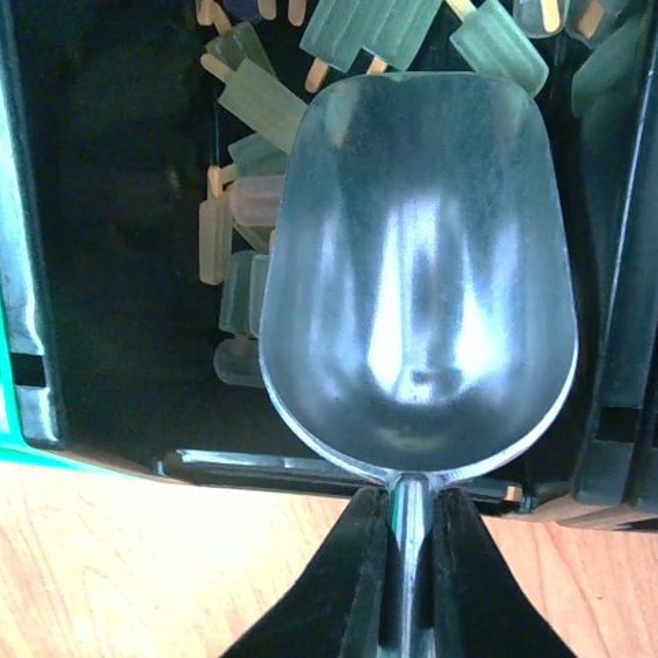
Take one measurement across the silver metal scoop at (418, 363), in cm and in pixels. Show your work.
True size ≈ 5.7 cm
Opposite edges: (261, 363), (575, 363)
Apparent size = 575 − 261 = 314 px
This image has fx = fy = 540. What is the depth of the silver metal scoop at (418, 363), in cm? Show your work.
Depth = focal length × true size ÷ apparent size = 540 × 5.7 ÷ 314 = 9.8 cm
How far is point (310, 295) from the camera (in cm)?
10.7
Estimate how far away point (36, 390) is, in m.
0.104
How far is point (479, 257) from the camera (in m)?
0.109
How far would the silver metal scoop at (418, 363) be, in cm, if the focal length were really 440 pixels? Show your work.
Depth = focal length × true size ÷ apparent size = 440 × 5.7 ÷ 314 = 8.0 cm
